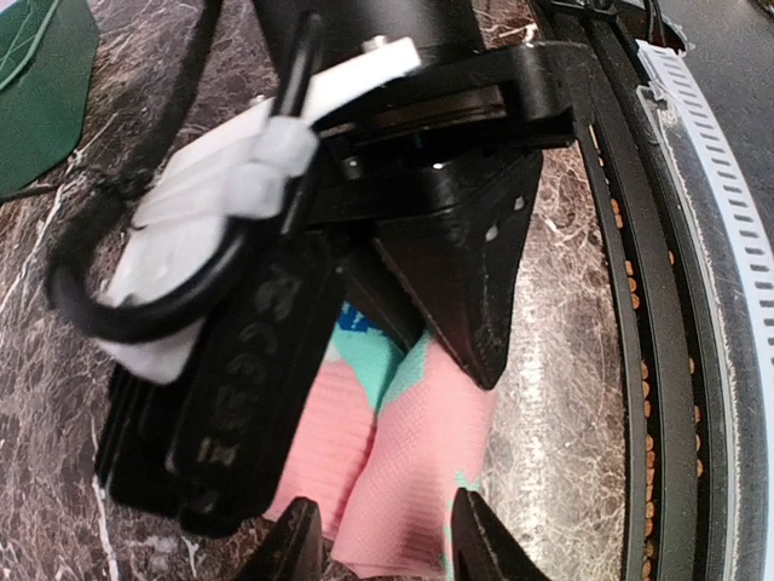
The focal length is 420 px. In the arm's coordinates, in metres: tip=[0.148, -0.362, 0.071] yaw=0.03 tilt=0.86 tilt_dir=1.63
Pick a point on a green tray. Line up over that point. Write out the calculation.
Green tray: at (44, 73)
Where the gripper would land: (388, 502)
Offset right in the image ≈ -0.213 m
Offset up in the image ≈ 0.216 m
Image right, in the arm's axes = (cos(yaw), sin(yaw)) = (cos(0.03), sin(0.03)) = (1.000, 0.030)
Image up, in the arm's axes = (-sin(yaw), cos(yaw)) = (-0.030, 1.000)
Move = offset right · image right + offset up · image up = -0.213 · (1.000, 0.030) + 0.216 · (-0.030, 1.000) = (-0.219, 0.210) m
Goal = tip + move = (0.148, -0.362) + (-0.219, 0.210) = (-0.071, -0.152) m
Length of the move = √((-0.219)² + 0.210²) = 0.303 m
Lined up before the move (within 0.02 m)? 0.303 ≥ 0.02, so no
